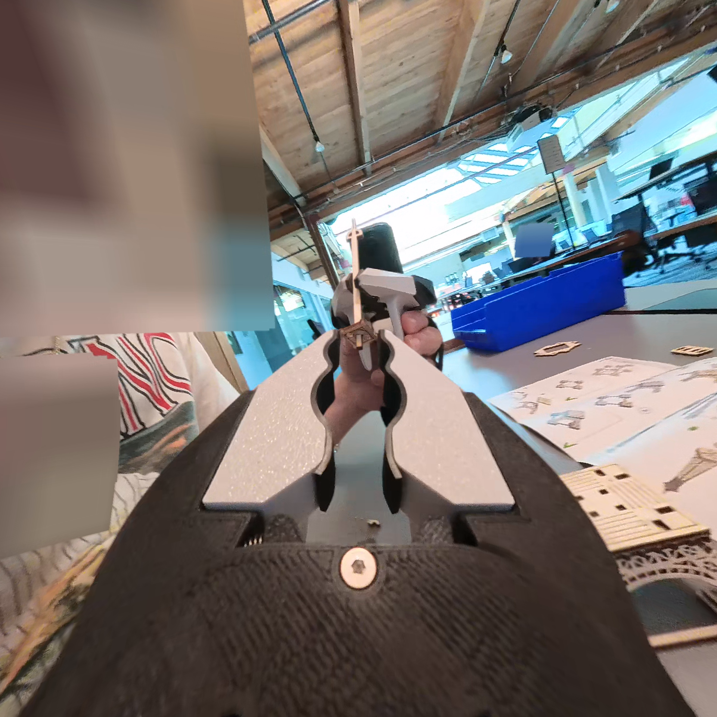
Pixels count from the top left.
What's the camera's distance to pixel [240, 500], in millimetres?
63mm

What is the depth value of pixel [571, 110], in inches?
186.0in

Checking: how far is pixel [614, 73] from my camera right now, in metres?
4.564m

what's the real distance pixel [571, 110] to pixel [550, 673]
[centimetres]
696.1cm

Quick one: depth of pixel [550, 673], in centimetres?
4.0cm

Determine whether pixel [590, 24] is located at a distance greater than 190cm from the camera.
yep

